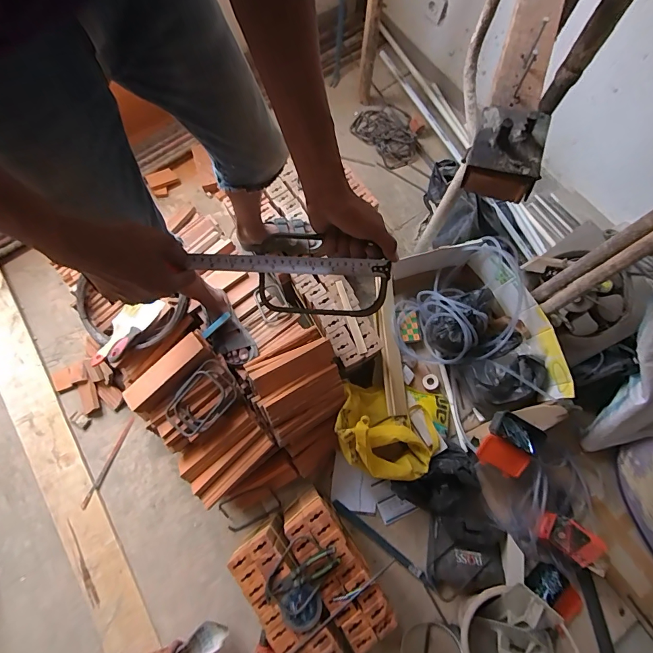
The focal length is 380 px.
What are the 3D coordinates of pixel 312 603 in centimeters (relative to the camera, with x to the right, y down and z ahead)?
(-3.4, 68.1, 93.4)

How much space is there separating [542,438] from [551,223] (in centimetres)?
79.7

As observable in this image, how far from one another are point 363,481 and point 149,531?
0.686 meters

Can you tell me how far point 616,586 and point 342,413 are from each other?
987 mm

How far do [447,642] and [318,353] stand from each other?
3.031ft

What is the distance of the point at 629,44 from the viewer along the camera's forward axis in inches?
41.12

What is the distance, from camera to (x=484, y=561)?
109.5 cm

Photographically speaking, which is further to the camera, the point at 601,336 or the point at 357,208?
the point at 601,336

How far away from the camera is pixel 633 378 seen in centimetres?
109.1

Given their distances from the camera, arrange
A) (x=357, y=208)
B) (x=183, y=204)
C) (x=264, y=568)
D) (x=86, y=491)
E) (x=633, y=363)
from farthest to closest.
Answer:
(x=183, y=204)
(x=86, y=491)
(x=633, y=363)
(x=264, y=568)
(x=357, y=208)

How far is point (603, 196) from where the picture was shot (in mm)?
1296

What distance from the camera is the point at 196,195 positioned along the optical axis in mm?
1498

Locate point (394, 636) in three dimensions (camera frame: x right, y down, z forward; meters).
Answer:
(0.200, 0.904, 1.107)

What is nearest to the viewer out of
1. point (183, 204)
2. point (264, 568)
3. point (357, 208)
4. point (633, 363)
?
point (357, 208)

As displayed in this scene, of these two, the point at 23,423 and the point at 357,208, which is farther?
the point at 23,423

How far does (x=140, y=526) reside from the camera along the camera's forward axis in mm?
1183

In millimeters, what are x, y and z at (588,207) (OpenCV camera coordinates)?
(937, -426, 1358)

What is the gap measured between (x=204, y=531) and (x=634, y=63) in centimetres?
183.8

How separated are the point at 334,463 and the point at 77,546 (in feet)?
2.694

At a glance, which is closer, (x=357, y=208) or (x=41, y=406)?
(x=357, y=208)

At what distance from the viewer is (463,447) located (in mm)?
1248

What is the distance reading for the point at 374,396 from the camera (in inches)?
47.24

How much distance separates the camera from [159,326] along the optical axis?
41.18 inches
